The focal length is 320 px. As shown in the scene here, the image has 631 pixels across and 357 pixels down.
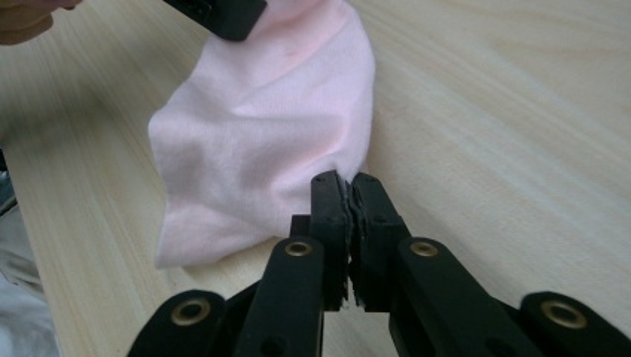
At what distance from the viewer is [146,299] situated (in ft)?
0.474

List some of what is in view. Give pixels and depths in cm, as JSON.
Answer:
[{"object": "cloth", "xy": [259, 149], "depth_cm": 9.5}]

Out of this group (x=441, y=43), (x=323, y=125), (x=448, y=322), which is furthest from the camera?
(x=441, y=43)

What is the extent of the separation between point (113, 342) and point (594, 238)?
193 mm

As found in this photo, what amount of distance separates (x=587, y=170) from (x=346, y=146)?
0.095 meters

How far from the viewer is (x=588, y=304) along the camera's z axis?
0.104 metres

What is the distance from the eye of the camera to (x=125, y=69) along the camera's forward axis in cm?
21.6

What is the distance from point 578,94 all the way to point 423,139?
2.50 inches

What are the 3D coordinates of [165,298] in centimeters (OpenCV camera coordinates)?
(-6.6, 5.3, 14.2)

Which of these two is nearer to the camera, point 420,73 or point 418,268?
point 418,268

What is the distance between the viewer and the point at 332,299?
0.075m

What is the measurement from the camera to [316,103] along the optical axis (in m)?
0.108

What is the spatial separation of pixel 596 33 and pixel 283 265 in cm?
16.9

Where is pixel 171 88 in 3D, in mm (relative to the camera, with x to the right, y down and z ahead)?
(-87, -54, 196)

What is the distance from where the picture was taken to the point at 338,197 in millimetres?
85

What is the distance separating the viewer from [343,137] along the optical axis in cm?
9.9

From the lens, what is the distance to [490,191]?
0.411ft

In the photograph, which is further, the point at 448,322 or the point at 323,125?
the point at 323,125
